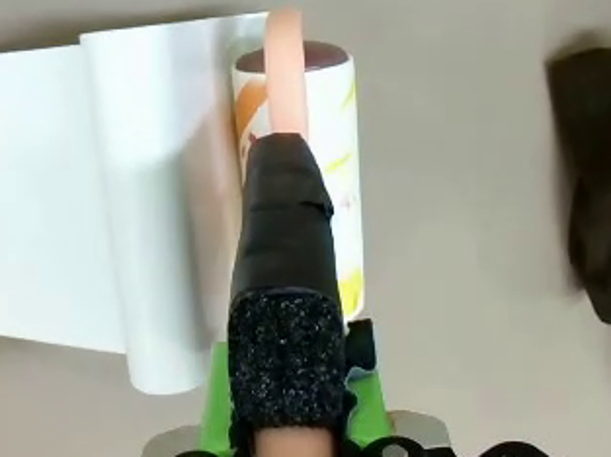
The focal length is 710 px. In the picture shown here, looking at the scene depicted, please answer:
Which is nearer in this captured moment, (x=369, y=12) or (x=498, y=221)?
(x=369, y=12)

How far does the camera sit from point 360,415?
12.5 centimetres

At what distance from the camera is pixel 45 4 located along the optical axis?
0.24 m

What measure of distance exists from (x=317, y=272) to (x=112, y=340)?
11.6cm

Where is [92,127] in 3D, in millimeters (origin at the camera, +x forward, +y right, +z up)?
(198, -62, 29)

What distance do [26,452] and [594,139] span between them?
33.2cm

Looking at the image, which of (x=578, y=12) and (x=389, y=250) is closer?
(x=389, y=250)

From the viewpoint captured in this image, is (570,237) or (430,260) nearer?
(430,260)

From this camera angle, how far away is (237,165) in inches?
7.98

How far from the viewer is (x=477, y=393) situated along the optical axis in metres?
0.40

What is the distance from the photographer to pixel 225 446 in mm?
117

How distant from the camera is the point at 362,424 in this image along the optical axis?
0.12 meters

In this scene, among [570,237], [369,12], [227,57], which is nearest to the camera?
[227,57]

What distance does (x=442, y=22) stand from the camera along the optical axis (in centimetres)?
33.1

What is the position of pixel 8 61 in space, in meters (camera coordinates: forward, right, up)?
(0.205, -0.093, 0.052)

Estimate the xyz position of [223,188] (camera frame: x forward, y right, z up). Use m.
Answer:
(0.200, -0.023, 0.011)

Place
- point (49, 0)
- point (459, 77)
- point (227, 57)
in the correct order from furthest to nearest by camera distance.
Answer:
point (459, 77) → point (49, 0) → point (227, 57)

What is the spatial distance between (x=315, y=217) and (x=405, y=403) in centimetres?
25.1

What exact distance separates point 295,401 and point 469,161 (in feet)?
0.87

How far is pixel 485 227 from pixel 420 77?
0.307 ft

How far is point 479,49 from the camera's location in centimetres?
34.6

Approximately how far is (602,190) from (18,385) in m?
0.32

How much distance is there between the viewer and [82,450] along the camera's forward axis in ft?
0.95
